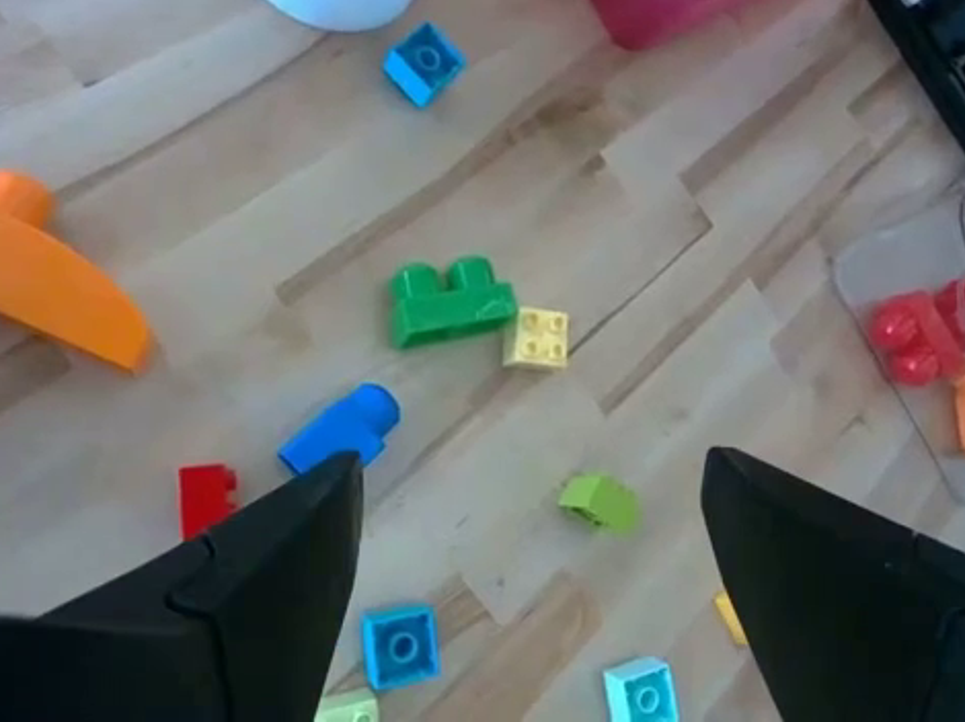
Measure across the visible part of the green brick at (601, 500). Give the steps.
Real size ≈ 4.3 cm
Edges: (570, 482), (639, 522)
Size in pixels = √((639 − 570)² + (522 − 482)²) = 80 px
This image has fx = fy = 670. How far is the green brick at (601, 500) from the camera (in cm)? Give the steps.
Depth = focal length × real size / size in pixels = 670 × 4.3 / 80 = 36.0 cm
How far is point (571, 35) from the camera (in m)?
0.44
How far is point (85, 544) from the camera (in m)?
0.30
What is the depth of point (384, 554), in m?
0.35
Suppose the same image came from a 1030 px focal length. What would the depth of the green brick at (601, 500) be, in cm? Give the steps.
Depth = focal length × real size / size in pixels = 1030 × 4.3 / 80 = 55.4 cm
